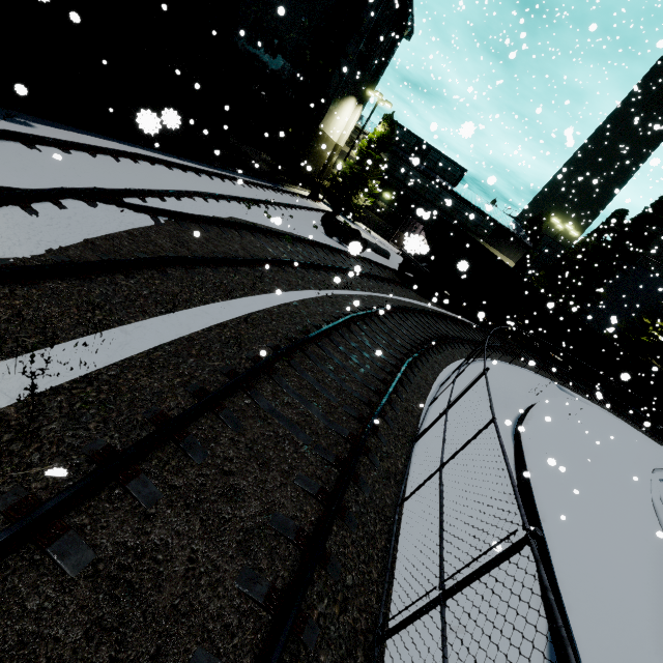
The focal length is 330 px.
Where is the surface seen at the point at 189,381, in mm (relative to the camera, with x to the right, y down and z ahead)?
(-1971, 695, 4586)

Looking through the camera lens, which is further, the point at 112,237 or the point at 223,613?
the point at 112,237

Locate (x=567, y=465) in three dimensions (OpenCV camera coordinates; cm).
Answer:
(741, 422, 1042)

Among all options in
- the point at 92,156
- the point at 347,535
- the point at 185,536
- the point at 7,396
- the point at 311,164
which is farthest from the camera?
the point at 311,164

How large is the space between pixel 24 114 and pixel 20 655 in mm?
12551

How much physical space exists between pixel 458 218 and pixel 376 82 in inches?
582

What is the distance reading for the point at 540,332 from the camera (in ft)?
92.4

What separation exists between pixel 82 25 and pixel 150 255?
8548 mm

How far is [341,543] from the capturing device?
3912 mm

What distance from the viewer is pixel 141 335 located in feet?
16.4

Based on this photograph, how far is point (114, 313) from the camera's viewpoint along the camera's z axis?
16.3ft

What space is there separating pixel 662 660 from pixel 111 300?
10581 mm

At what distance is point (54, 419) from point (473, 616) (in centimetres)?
549

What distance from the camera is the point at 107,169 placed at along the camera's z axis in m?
8.67

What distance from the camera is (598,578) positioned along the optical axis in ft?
20.7

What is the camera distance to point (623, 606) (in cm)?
603

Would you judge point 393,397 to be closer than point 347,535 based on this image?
No

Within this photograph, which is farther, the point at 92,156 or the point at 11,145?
the point at 92,156

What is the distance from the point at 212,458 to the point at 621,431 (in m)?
27.2

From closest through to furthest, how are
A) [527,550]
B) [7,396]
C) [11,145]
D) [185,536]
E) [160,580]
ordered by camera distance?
[160,580]
[185,536]
[7,396]
[527,550]
[11,145]

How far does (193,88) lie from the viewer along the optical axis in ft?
46.2

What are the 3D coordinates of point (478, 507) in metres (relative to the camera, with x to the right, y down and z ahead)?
(2.78, 3.34, 6.30)

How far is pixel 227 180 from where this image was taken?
16.1 m
